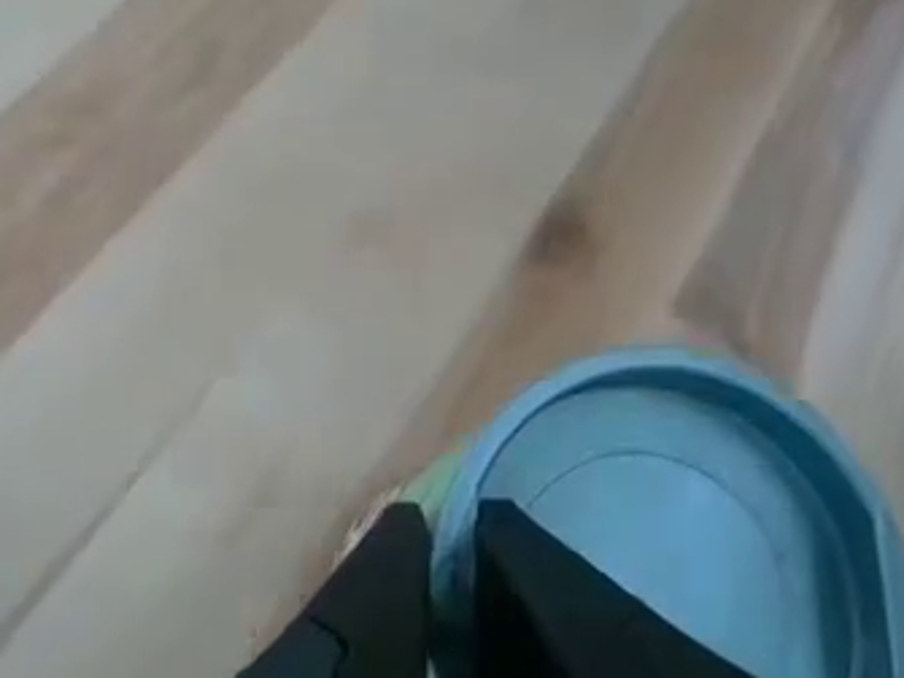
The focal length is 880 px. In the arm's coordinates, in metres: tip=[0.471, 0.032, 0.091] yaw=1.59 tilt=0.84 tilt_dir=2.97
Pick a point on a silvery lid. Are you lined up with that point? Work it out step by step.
Silvery lid: pixel (667, 525)
Going straight down, the gripper lands at: (327, 662)
Offset right in the picture ≈ 0.033 m
Offset up in the picture ≈ 0.005 m
Picture right, in the arm's axes = (cos(yaw), sin(yaw)) = (cos(1.59), sin(1.59)) = (-0.019, 1.000)
Picture up, in the arm's axes = (-sin(yaw), cos(yaw)) = (-1.000, -0.019)
Move = offset right × picture right + offset up × picture up = 0.033 × (-0.019, 1.000) + 0.005 × (-1.000, -0.019) = (-0.006, 0.033) m
Target = tip + move = (0.471, 0.032) + (-0.006, 0.033) = (0.465, 0.065) m
Distance to move = √((-0.006)² + 0.033²) = 0.034 m
Lined up (within 0.02 m)? 0.034 ≥ 0.02, so no
